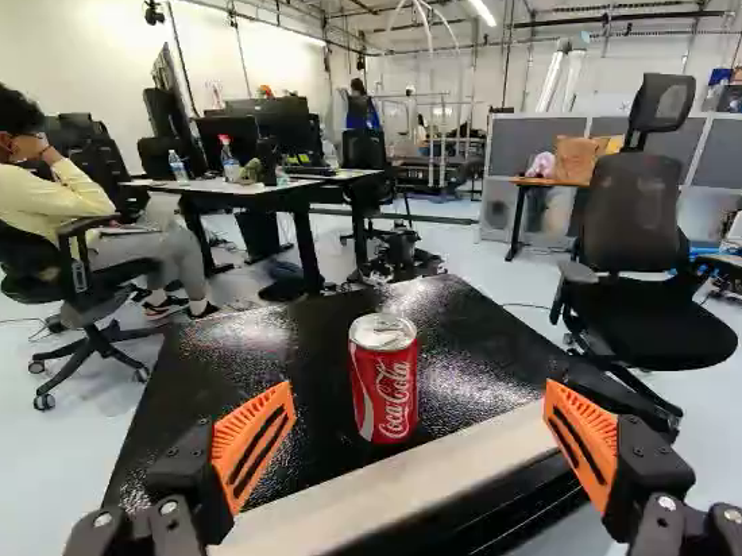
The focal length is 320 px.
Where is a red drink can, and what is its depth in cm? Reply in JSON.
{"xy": [385, 379], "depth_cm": 25.5}
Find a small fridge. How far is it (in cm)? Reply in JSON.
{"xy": [244, 367], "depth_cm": 37.4}
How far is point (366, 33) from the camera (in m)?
6.397
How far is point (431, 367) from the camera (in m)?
0.381
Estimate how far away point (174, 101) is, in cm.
353.6
